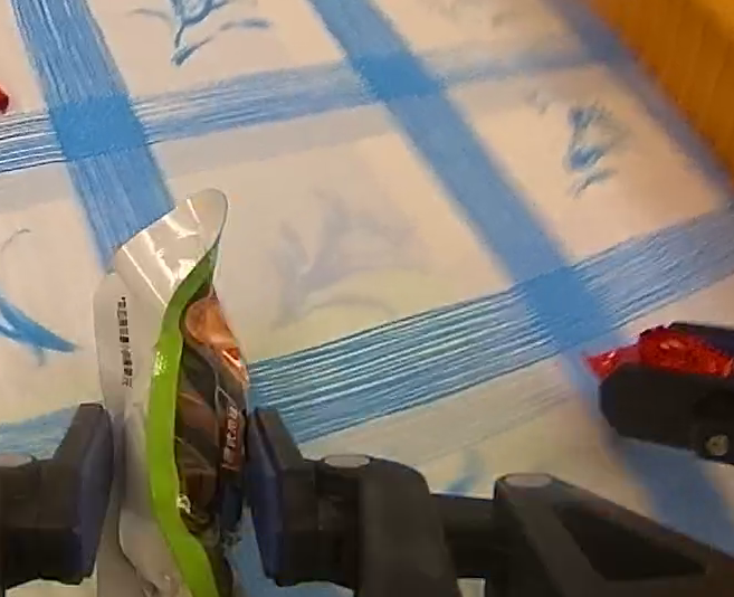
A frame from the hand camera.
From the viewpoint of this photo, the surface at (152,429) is 0.13 m away.
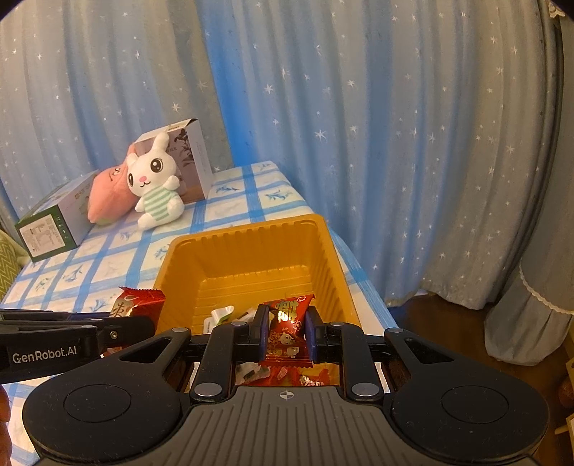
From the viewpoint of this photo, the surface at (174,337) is 0.08 m away.
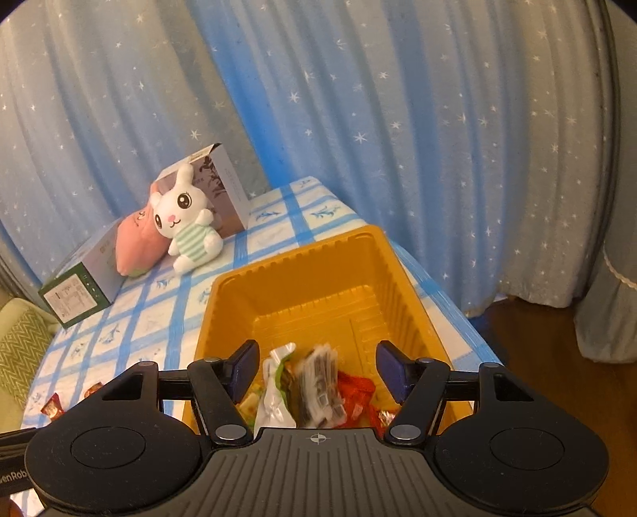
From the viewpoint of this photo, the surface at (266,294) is 0.38 m away.
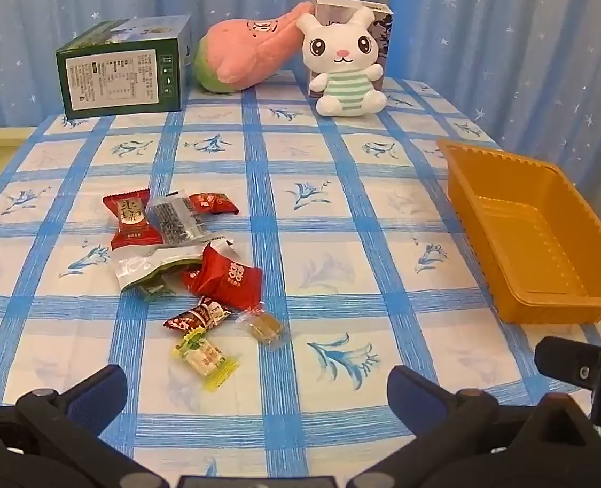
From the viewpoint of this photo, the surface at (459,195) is 0.45 m away.
